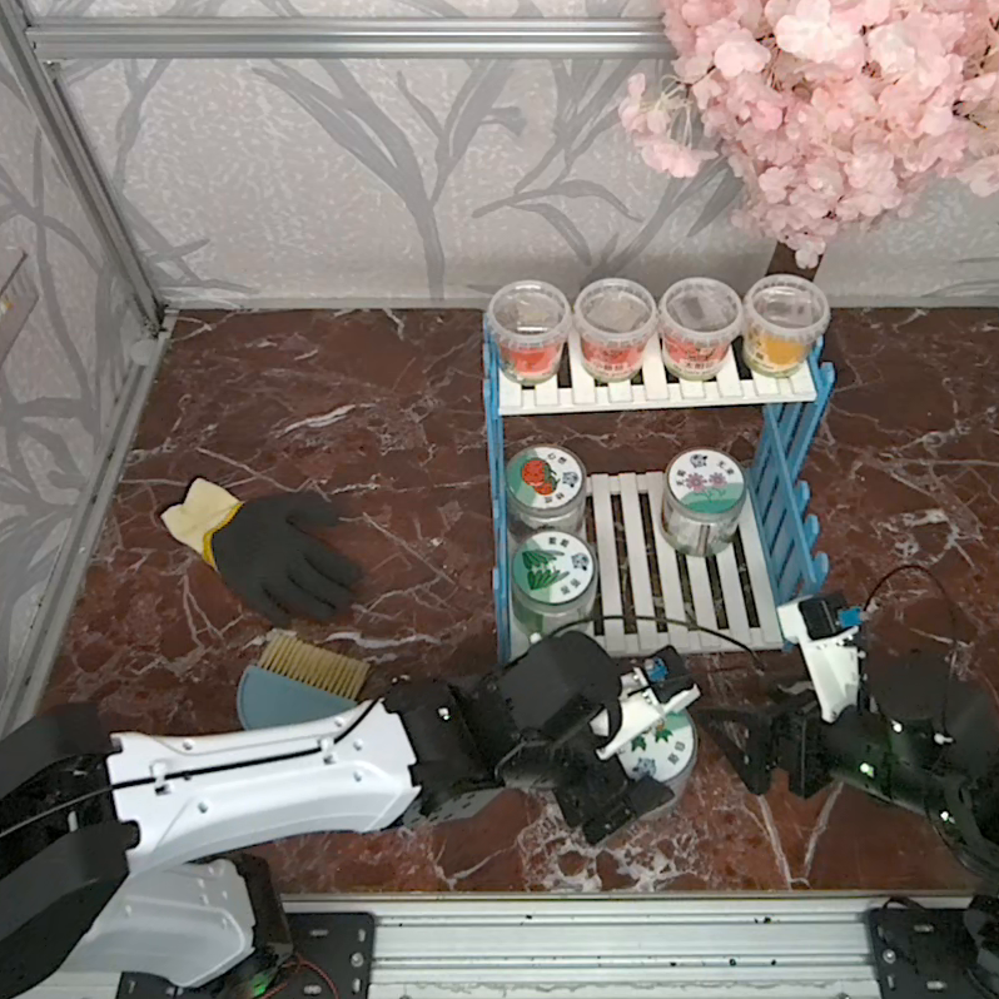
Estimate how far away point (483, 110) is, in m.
1.059
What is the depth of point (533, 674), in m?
0.613
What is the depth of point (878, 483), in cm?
105.3
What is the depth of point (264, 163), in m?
1.102
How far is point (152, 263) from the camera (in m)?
1.211
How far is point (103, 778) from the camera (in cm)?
45.5
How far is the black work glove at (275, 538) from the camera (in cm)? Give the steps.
Real span ≈ 13.2 cm
Endpoints: (233, 582), (317, 493)
Span in pixels = √((317 − 233)² + (582 − 493)²) = 122 px
Focal length ≈ 920 px
Distance from the camera = focal length × real span ÷ span in pixels = 920 × 13.2 ÷ 122 = 99.5 cm
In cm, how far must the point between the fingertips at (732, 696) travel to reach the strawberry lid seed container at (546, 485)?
27.0
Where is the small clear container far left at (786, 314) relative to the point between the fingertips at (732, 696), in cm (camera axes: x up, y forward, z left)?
32.6, -3.1, -3.8
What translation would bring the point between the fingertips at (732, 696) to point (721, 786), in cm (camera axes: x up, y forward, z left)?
-9.9, 4.9, 0.1
